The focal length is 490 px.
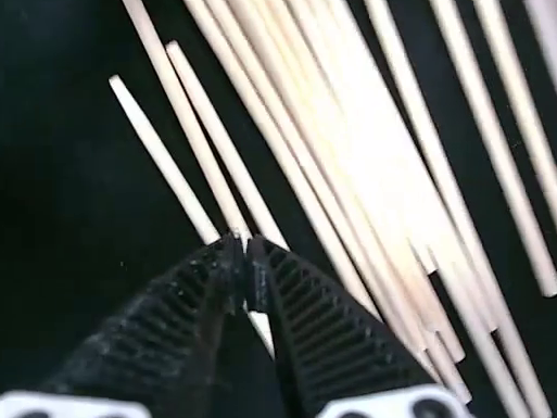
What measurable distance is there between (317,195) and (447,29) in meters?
0.074

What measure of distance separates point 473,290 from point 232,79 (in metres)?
0.120

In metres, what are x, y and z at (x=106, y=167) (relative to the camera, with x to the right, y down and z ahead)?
(-0.061, -0.015, 0.174)

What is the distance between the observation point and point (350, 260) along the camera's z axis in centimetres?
18.6

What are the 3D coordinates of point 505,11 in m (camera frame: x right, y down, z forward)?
(0.080, -0.070, 0.172)

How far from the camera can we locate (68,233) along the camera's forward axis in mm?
178

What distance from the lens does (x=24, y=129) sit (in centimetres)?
17.1

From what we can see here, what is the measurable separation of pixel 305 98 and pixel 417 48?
0.043 m

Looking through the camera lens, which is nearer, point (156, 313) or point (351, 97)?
point (156, 313)

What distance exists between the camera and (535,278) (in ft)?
0.629

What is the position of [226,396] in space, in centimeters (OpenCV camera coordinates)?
(-2.0, 7.2, 19.3)

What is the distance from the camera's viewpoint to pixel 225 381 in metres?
0.191

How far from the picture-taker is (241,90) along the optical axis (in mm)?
172

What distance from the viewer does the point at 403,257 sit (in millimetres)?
187

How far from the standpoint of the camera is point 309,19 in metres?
0.169

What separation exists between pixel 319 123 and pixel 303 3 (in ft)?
0.136

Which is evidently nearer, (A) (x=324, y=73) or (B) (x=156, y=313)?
(B) (x=156, y=313)

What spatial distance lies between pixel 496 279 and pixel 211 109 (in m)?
0.125

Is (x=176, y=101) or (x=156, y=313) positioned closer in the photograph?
(x=156, y=313)

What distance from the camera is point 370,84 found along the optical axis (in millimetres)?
175

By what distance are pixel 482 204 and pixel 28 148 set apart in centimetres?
16.5
